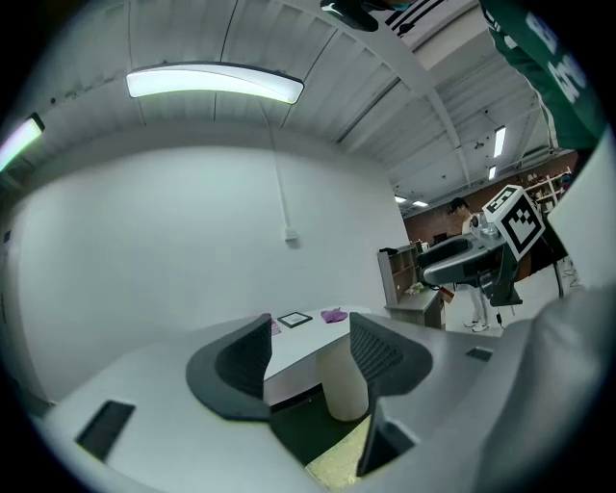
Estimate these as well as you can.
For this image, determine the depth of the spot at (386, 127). 147.7 centimeters
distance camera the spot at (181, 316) 63.9 centimeters
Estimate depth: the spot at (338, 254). 126.9 centimeters
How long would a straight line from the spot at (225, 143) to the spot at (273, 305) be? 135.1 centimeters
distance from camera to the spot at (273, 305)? 92.1 centimeters
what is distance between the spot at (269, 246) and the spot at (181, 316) 72.5 centimeters
